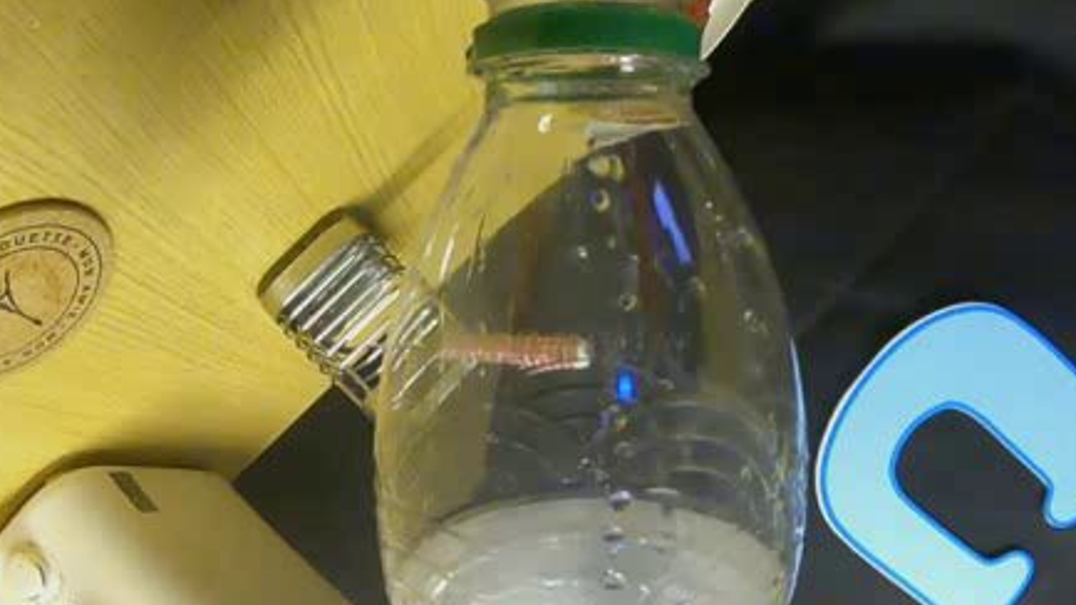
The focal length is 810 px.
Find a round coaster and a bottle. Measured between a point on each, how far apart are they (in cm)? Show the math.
Round coaster: at (3, 288), depth ≈ 27.3 cm
Bottle: at (591, 452), depth ≈ 9.4 cm
Offset in the image plane ≈ 24.8 cm
Depth offset = 27.3 - 9.4 = 17.9 cm
Total distance = sqrt(offset in the image plane^2 + depth offset^2) = sqrt(24.8^2 + 17.9^2) = 30.6 cm
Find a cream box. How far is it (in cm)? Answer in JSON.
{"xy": [157, 596], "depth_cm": 32.1}
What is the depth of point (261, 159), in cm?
38.5
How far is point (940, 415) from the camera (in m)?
0.671
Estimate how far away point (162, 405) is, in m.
0.438
